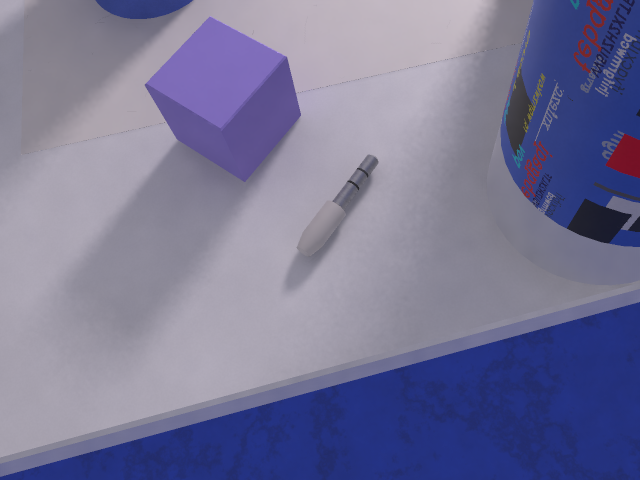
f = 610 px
Question: The plug seen at (334, 210) farther than the spot at pixel (545, 96) by? (in m) Reply in plain English.
Answer: About 0.084m.

Question: How far does the block seen at (226, 97) lie from the point of view of this shot? (in m) Reply in plain English.
Answer: Depth: 0.252m.

Question: What margin of depth does the spot at pixel (175, 386) have over the spot at pixel (610, 39)? (in m) Reply in plain English.
Answer: Estimated 0.108m.

Question: Depth to the spot at pixel (19, 198), please. (in m) Reply in plain English.
Answer: Its depth is about 0.296m.

Question: Camera-wise, the spot at pixel (282, 136) or the spot at pixel (319, 364), which is closer? Reply in plain English.
Answer: Should be the spot at pixel (319, 364).

